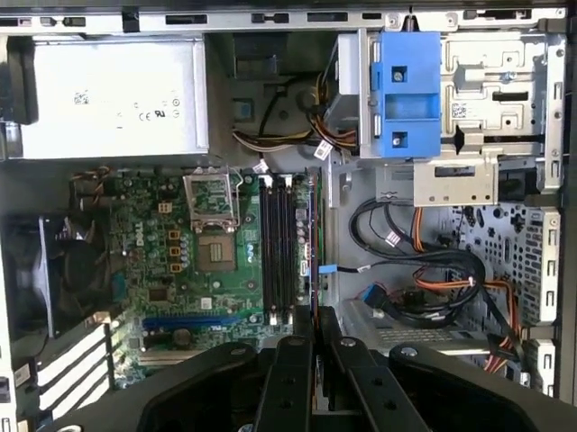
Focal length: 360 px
<question>what length is the blue drive bracket at (406, 76)
Report lengths in metres.</question>
<answer>Roughly 0.082 metres at its longest.</answer>
<question>Hey, how wide's the blue drive bracket at (406, 76), in metres?</question>
<answer>Best guess: 0.042 metres.</answer>
<question>How far from the camera would you say the blue drive bracket at (406, 76) is, in metres?</question>
<answer>Roughly 0.237 metres from the viewpoint.</answer>
